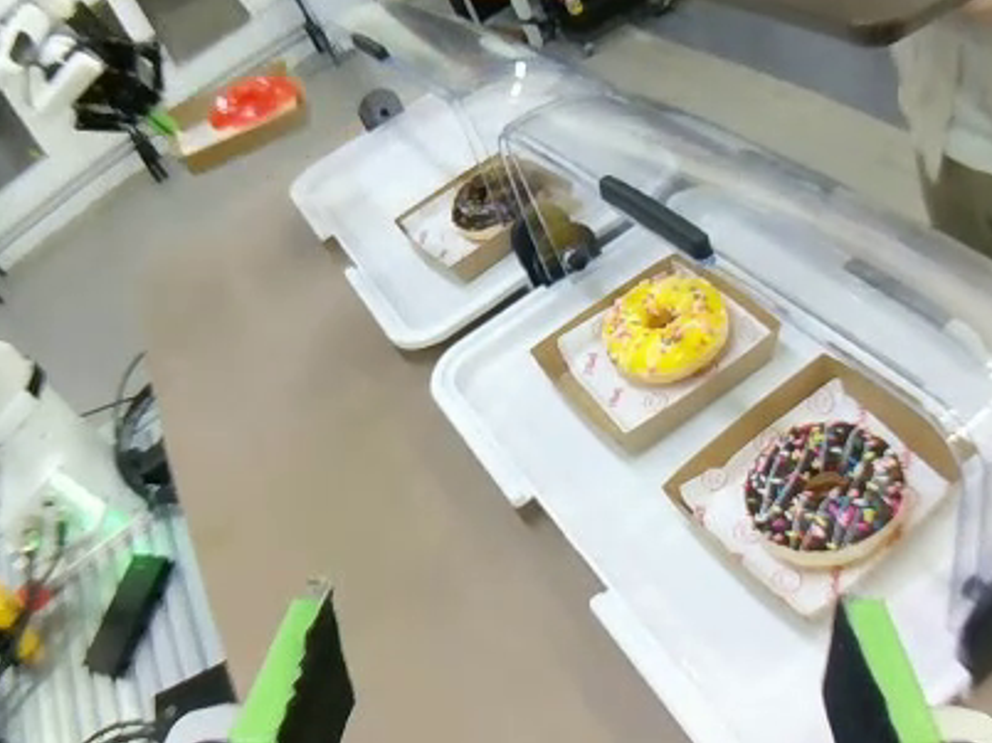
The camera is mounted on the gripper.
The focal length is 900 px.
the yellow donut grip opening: 3.5 in
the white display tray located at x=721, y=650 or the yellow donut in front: The white display tray
